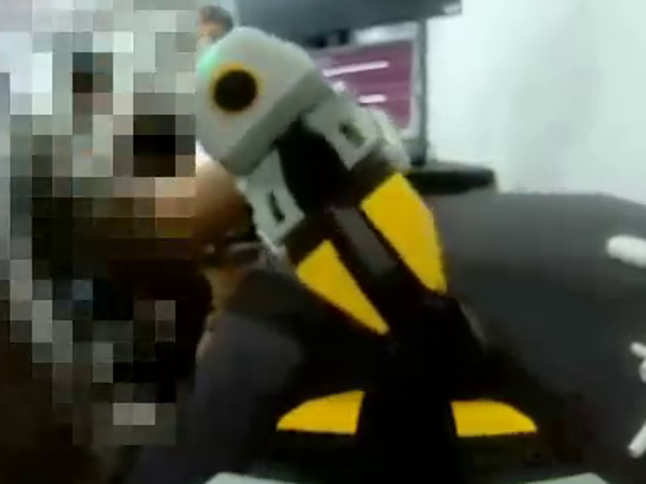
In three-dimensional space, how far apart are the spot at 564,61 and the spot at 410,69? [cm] 42.5
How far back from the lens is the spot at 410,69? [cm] 70.3
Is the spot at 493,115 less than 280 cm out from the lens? Yep.
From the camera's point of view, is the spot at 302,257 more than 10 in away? Nope.
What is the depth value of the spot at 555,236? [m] 0.347
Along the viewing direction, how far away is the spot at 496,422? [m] 0.079
